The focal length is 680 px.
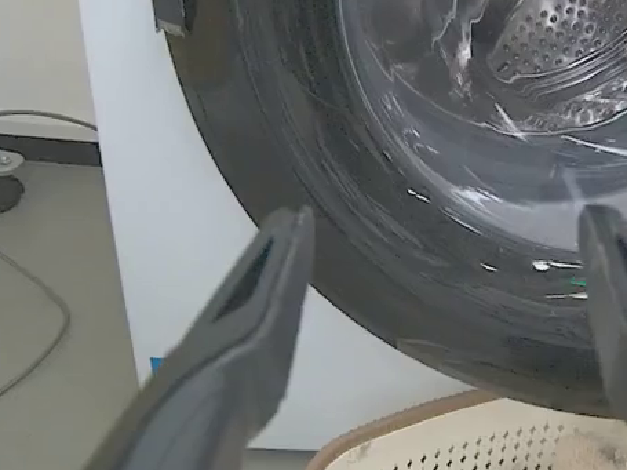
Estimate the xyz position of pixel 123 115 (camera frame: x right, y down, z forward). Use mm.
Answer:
(-124, -80, 480)

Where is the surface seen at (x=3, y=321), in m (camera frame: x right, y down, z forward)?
(-0.354, 0.100, 0.877)

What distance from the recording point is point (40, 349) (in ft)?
2.743

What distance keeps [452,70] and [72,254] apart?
2.205 feet

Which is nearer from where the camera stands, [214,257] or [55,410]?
[214,257]

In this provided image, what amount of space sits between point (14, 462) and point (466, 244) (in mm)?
499

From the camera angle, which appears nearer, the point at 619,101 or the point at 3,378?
the point at 619,101

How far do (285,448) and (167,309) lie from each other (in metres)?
0.186

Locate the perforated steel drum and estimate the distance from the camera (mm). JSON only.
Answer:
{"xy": [604, 25], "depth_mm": 436}

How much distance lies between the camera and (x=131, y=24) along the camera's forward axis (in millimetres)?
440

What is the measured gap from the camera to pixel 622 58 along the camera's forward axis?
0.446 m

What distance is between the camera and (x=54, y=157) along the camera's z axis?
45.63 inches

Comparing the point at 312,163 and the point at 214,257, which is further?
the point at 214,257

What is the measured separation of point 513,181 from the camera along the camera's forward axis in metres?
0.485

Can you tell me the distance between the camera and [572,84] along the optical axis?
46.3 centimetres

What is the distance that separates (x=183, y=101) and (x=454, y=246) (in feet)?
0.678

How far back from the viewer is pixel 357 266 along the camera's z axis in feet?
1.522

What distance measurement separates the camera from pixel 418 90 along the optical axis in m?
0.471
